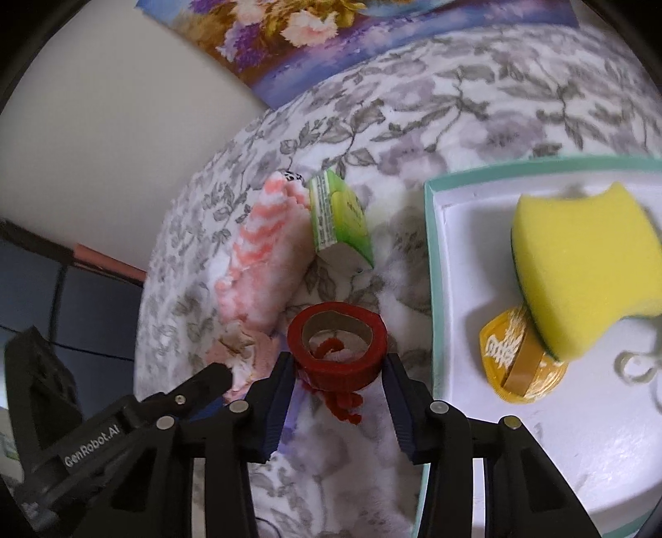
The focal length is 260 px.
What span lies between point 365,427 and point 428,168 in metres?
0.192

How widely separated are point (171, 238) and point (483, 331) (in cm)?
60.3

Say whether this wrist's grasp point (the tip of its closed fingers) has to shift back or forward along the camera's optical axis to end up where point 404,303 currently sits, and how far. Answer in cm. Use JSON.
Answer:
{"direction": "forward", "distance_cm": 3.0}

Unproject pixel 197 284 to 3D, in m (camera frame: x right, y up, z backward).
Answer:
(-0.187, 0.010, -0.308)

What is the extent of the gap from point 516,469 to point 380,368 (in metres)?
0.080

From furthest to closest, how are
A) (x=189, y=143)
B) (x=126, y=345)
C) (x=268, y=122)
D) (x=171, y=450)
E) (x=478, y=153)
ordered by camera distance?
(x=126, y=345)
(x=189, y=143)
(x=268, y=122)
(x=478, y=153)
(x=171, y=450)

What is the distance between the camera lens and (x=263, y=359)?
0.560ft

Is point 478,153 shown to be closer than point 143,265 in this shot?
Yes

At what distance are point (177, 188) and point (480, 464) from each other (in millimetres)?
859

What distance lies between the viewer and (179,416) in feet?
0.323

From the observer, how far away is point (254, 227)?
171 millimetres

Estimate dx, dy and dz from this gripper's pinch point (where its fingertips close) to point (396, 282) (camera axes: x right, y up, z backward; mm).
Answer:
(39, 42, -36)

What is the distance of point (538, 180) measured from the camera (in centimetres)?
10.7

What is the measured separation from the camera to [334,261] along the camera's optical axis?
16.0 cm

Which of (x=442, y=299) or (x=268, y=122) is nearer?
(x=442, y=299)

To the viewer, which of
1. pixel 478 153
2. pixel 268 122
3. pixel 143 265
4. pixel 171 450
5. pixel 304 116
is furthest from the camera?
pixel 143 265

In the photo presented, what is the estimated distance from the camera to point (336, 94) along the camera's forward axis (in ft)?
0.883

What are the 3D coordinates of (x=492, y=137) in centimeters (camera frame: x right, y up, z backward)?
(12.1, 11.9, -14.1)

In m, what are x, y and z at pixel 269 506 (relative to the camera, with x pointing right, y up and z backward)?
(-0.064, -0.207, -0.174)

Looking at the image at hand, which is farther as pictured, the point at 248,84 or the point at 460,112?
the point at 248,84

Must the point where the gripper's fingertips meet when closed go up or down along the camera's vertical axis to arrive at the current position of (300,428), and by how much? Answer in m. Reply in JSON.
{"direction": "down", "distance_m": 0.071}

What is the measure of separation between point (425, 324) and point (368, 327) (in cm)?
4.2

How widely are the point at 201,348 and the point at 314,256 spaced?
20.3cm

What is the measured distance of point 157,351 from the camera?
0.396 meters

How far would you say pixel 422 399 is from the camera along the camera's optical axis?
82 millimetres

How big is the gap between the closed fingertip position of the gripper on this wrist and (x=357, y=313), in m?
0.028

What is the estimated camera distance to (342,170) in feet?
0.719
